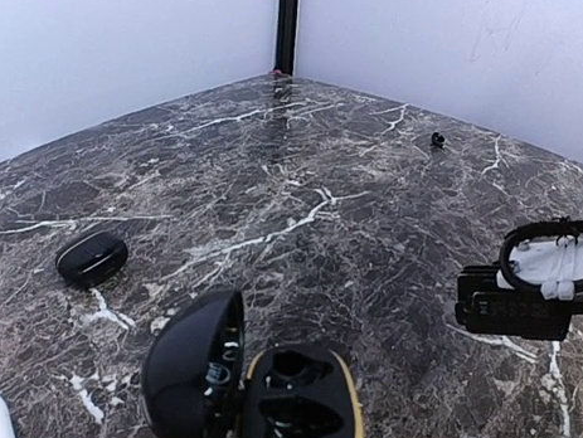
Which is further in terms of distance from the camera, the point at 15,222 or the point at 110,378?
the point at 15,222

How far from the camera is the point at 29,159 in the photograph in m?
0.47

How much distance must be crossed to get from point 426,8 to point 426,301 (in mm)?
620

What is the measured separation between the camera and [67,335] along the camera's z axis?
247 millimetres

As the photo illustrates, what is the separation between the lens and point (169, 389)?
2.58 inches

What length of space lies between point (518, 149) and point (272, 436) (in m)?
0.65

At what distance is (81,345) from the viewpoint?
0.792 ft

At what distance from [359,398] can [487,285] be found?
0.348 ft

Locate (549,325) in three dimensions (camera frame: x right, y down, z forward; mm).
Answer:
(103, 42, 148)

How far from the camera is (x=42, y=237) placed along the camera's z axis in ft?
1.10

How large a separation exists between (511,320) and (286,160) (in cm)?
36.1

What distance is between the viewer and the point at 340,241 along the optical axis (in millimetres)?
358

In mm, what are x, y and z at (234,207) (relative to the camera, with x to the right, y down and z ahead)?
(-52, -11, 393)

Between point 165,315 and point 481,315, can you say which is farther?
point 165,315

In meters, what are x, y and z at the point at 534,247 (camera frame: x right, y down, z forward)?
(0.107, 0.012, 0.169)

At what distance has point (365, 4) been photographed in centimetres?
76.7

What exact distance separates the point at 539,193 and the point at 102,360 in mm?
494

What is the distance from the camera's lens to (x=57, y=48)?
500mm

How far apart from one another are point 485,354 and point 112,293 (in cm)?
25.8

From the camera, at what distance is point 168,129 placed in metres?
0.56

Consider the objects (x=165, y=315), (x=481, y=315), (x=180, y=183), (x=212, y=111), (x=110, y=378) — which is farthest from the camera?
(x=212, y=111)

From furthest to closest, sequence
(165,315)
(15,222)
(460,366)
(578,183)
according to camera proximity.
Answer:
(578,183) > (15,222) > (165,315) > (460,366)

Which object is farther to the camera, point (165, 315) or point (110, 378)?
point (165, 315)
